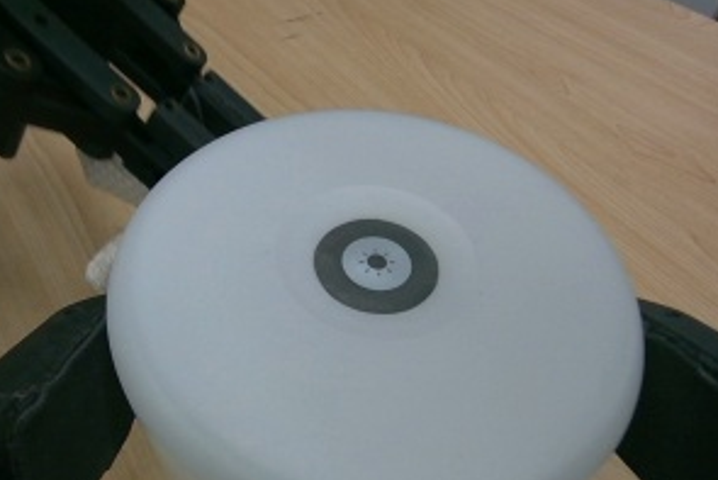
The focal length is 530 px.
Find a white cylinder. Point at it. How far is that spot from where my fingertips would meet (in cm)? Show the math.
Where the fingertips would meet: pixel (354, 323), depth: about 11.2 cm
White cylinder: pixel (376, 342), depth: about 6.8 cm
Forward = object depth - fingertip depth = 6.8 - 11.2 = -4.4 cm
Right of the fingertips: about -0.1 cm
Down from the fingertips: about -0.1 cm
Straight-line distance = sqrt(forward^2 + right^2 + down^2) = sqrt((-4.4)^2 + (-0.1)^2 + (-0.1)^2) = 4.4 cm
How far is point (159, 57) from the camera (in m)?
0.149
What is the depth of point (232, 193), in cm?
8.3
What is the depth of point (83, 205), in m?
0.257
